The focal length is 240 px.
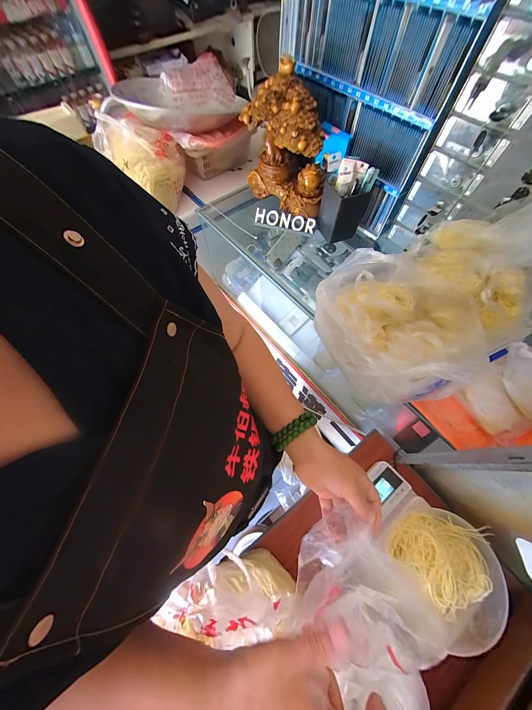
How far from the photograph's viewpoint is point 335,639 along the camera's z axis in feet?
0.681

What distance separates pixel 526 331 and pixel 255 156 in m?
0.983

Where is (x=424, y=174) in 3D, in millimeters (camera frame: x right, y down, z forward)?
(366, -415, 542)

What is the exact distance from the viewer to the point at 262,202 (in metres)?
0.844

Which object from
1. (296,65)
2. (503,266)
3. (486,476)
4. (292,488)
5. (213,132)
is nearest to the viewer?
(486,476)

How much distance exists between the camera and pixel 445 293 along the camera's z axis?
0.431 meters

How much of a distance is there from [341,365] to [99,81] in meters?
2.560

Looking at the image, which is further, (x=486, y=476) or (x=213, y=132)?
(x=213, y=132)

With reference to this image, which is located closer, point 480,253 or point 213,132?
point 480,253

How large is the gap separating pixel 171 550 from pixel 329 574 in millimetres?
196

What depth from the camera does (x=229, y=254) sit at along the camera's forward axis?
0.992 m

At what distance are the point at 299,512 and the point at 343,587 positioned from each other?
0.185 metres

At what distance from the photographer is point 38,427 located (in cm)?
13.6

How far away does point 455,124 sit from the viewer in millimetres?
444

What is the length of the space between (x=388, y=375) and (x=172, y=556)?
320 millimetres

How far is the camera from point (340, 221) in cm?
67.4

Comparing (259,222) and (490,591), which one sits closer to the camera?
(490,591)

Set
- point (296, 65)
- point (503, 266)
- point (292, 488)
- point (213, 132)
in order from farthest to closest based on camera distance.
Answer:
point (292, 488)
point (213, 132)
point (296, 65)
point (503, 266)

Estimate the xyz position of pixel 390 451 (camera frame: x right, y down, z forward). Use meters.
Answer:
(0.260, 0.200, 0.490)

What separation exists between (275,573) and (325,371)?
583mm

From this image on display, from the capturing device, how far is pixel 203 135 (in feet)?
2.331

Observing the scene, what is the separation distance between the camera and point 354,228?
2.246ft

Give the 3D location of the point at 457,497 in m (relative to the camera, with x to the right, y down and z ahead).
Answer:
(0.339, 0.251, 0.416)
